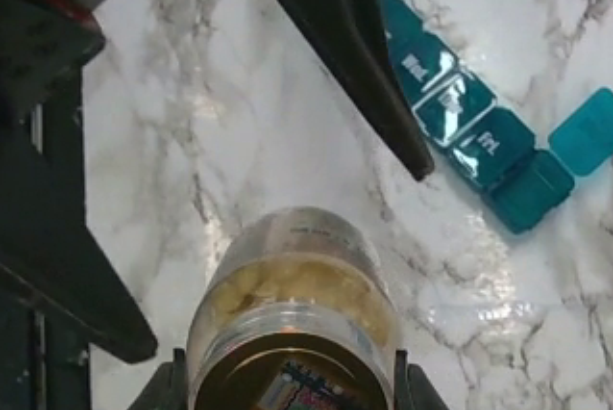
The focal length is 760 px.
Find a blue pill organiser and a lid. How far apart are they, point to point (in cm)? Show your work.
Blue pill organiser: at (521, 176), depth: about 38.1 cm
Lid: at (606, 122), depth: about 36.8 cm
Offset in the image plane: about 4.5 cm
Depth offset = 38.1 - 36.8 = 1.3 cm
Straight-line distance = sqrt(offset in the image plane^2 + depth offset^2) = sqrt(4.5^2 + 1.3^2) = 4.7 cm
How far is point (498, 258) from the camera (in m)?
0.397
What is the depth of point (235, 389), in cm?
13.7
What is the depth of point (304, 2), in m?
0.148
